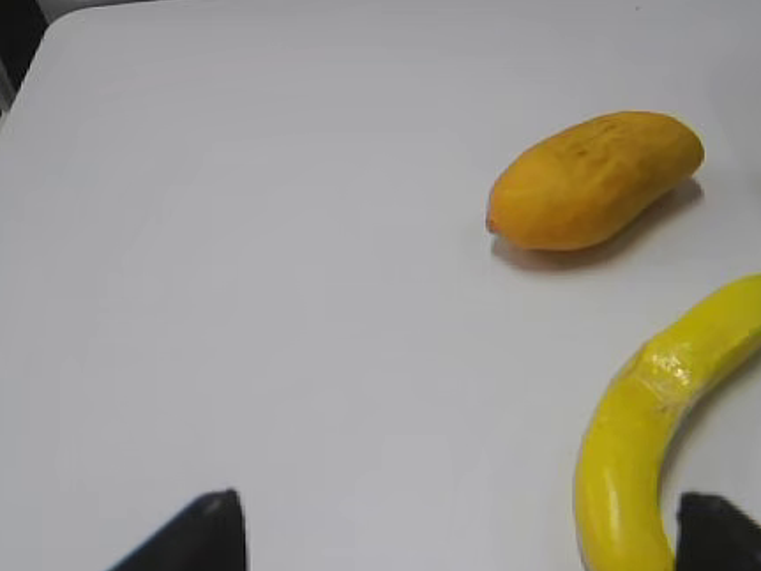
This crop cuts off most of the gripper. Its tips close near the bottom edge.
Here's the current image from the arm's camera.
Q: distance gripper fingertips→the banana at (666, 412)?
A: It measures 24.0 cm.
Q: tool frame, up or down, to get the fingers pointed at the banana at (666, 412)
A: Move down.
